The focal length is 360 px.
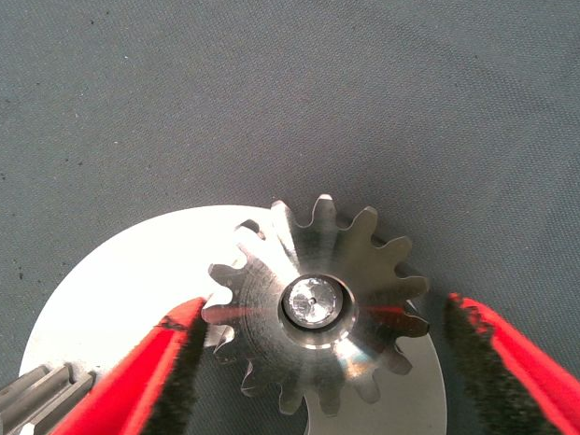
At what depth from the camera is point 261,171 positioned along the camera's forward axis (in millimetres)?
114

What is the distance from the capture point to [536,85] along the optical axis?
107 millimetres

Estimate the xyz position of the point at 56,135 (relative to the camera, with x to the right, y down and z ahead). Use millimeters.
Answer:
(-75, -26, 116)

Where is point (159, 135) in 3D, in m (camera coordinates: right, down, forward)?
(-0.042, -0.026, 0.114)

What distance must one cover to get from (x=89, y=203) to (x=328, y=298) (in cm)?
8.5

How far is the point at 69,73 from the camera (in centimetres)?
11.4

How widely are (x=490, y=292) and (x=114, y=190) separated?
126 mm

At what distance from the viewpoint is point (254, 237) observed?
0.269 ft

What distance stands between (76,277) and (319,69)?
0.329 ft

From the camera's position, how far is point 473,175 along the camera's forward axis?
111 millimetres

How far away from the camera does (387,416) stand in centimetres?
11.4

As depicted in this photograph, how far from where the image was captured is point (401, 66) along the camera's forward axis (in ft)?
0.36

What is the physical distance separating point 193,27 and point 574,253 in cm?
14.0

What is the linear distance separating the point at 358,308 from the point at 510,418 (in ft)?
0.11

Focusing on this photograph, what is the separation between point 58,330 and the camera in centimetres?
11.5

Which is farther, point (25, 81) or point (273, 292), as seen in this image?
point (25, 81)

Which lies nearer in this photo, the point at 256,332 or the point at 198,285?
the point at 256,332

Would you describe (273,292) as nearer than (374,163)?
Yes

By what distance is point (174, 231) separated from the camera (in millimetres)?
111

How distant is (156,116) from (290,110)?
43mm

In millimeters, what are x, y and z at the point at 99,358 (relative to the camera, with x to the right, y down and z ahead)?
(-60, 45, 115)
